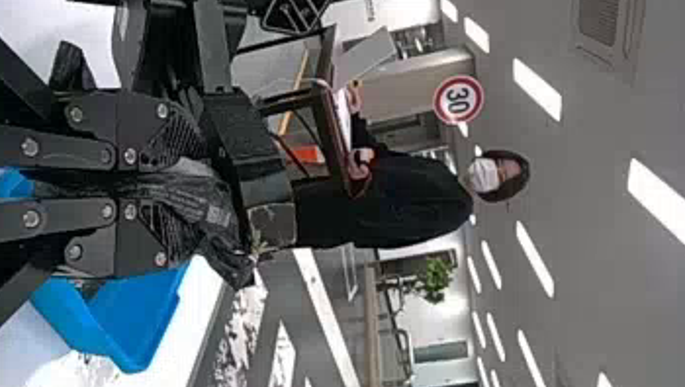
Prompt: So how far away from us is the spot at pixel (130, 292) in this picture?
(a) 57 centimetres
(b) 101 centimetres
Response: (a)

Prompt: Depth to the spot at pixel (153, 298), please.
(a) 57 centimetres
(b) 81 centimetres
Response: (a)

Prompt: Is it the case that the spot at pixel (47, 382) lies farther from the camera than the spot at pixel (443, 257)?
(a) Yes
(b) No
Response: (b)

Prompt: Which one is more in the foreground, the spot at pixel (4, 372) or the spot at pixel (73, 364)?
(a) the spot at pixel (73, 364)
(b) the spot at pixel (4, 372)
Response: (b)

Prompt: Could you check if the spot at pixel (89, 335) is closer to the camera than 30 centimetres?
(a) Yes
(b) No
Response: (b)

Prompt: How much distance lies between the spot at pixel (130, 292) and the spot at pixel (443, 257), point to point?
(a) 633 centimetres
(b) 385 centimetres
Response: (a)

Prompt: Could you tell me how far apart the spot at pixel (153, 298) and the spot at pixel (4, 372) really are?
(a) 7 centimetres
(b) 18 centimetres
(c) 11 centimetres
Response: (b)

